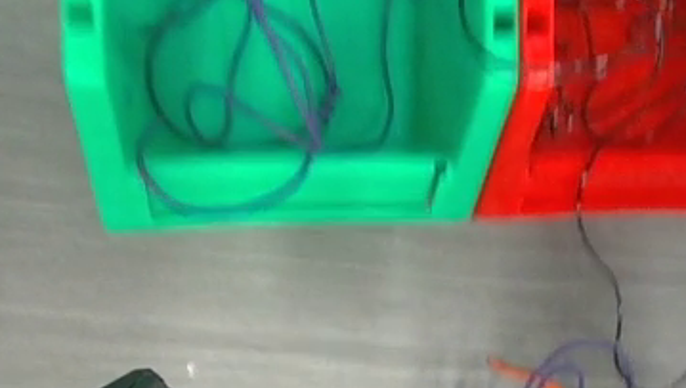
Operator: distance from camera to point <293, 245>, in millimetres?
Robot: 305
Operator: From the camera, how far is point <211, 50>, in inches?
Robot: 11.8
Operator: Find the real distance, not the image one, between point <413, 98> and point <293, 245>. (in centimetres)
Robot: 6.9
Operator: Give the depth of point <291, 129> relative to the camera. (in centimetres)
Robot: 30.3
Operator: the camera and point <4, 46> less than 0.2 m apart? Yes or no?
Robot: No
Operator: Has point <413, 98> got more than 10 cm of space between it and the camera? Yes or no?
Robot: Yes
